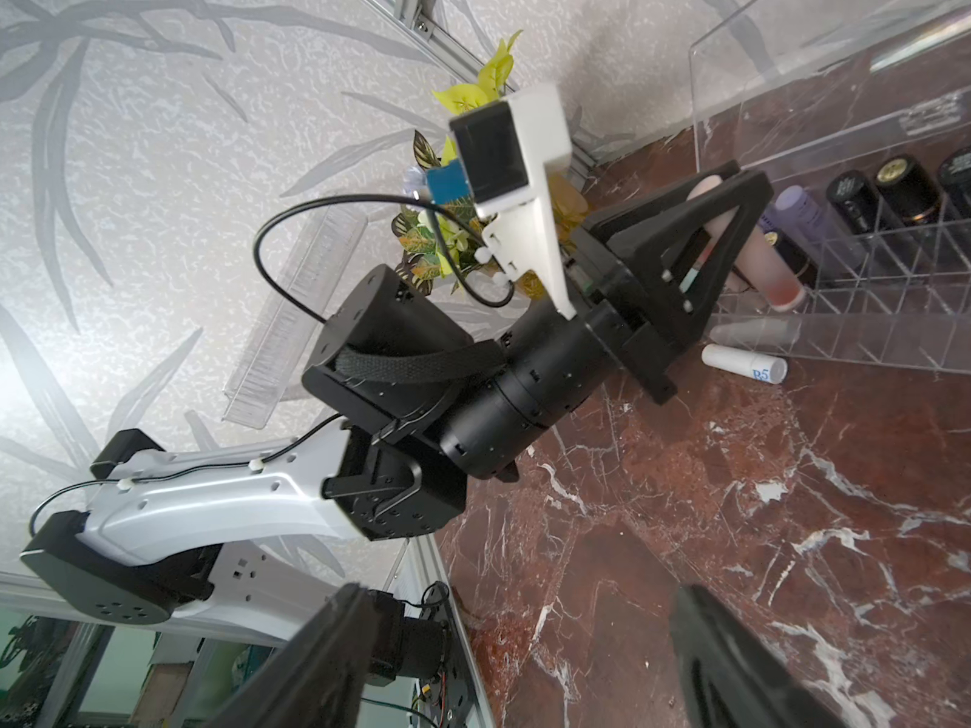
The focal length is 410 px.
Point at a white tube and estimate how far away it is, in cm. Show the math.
Pixel: (744, 362)
Opposite edges: (701, 353), (786, 373)
Size in the image = √((786 - 701)² + (373 - 353)²) = 87 px
Real size ≈ 6.7 cm
Distance from the camera = focal length × real size / size in the image = 410 × 6.7 / 87 = 31.6 cm
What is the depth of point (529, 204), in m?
0.178
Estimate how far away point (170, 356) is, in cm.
66.1
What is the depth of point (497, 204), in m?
0.176
